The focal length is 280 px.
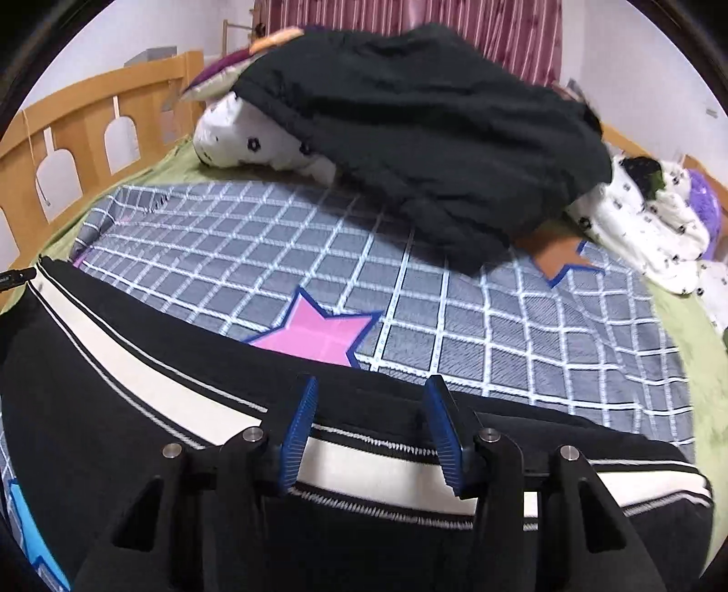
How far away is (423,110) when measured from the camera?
24.0cm

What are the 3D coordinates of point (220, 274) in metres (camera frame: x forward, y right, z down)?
(0.258, -0.152, -0.036)

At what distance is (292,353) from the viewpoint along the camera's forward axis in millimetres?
200

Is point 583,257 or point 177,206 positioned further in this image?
point 177,206

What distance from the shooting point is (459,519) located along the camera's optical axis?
11.5 centimetres

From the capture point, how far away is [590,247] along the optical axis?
12.32 inches

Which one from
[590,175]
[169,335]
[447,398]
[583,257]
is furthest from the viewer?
[583,257]

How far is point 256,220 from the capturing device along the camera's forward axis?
327 mm

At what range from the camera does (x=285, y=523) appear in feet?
0.366

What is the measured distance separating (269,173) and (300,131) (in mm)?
171

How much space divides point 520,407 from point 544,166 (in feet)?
0.784

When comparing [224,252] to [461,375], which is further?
[224,252]

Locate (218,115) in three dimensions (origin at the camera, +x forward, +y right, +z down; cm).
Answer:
(36.7, -27.7, -35.6)

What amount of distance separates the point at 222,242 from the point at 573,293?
420 millimetres

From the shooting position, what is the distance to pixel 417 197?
0.252 metres

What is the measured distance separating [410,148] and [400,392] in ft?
0.766

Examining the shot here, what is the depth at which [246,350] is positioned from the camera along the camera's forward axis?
189mm

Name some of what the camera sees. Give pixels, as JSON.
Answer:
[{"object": "pants", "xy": [136, 409]}]
